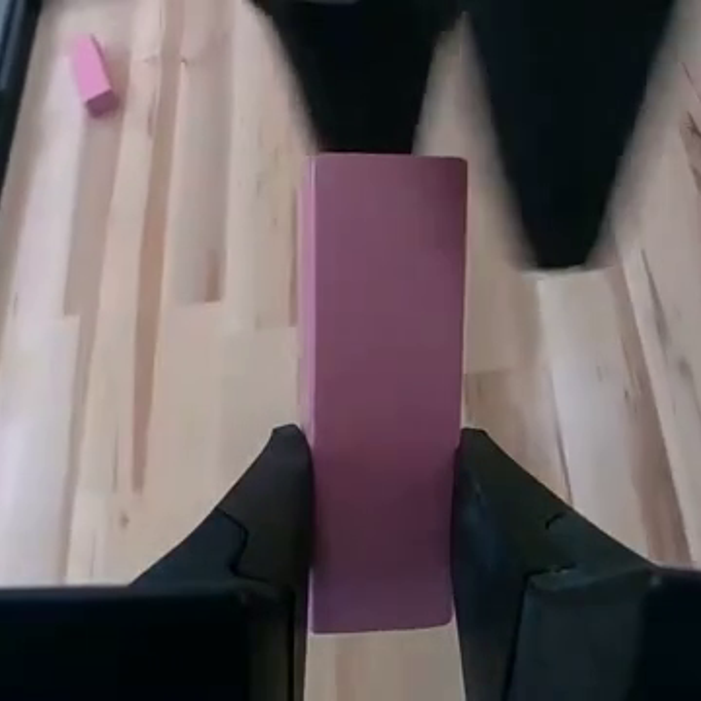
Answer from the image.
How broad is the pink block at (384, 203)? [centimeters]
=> My estimate is 2.4 centimeters.
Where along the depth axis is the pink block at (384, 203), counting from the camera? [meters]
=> 0.093 meters from the camera.
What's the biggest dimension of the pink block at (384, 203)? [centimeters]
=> 7.2 centimeters end to end.
